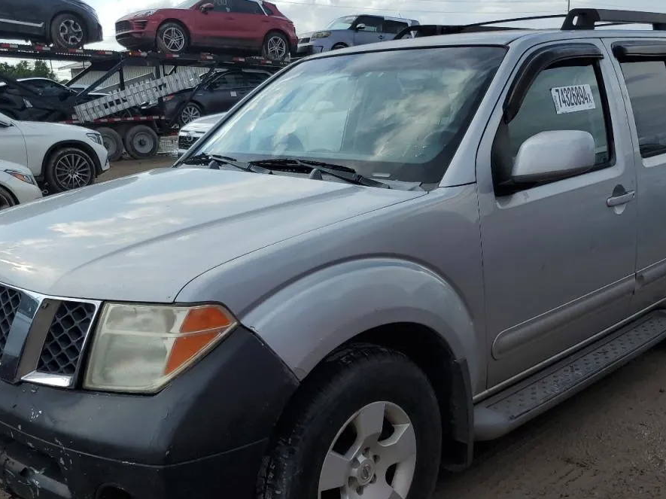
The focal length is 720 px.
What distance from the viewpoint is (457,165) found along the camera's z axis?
8.86 feet

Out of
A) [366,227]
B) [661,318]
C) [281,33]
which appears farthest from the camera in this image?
[281,33]

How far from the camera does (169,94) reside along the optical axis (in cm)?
1792

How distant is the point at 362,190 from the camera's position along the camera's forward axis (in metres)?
2.66

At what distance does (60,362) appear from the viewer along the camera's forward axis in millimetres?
2082

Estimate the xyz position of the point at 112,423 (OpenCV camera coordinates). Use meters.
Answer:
(-0.59, 0.46, 1.93)

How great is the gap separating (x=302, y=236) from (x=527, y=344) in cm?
127

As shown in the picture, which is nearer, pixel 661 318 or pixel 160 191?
pixel 160 191

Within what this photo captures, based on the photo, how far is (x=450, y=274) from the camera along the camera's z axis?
260 centimetres

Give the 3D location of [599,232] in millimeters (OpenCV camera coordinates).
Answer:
(1214, -75, 3257)

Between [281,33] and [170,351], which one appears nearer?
[170,351]

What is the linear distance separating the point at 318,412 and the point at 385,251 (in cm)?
59

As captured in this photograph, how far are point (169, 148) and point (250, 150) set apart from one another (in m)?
15.7

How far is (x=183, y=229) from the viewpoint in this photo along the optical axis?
235 cm

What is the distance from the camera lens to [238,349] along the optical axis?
1.97 meters

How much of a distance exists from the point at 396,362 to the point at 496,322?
2.05 ft

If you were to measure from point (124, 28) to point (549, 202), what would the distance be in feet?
56.5

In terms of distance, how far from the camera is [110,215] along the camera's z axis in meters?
2.60

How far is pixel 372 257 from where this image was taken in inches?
93.1

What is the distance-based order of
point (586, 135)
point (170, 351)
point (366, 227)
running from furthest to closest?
point (586, 135) → point (366, 227) → point (170, 351)

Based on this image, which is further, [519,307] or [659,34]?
[659,34]

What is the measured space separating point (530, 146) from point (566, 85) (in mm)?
740

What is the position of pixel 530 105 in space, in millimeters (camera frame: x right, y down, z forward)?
(836, -608, 3067)
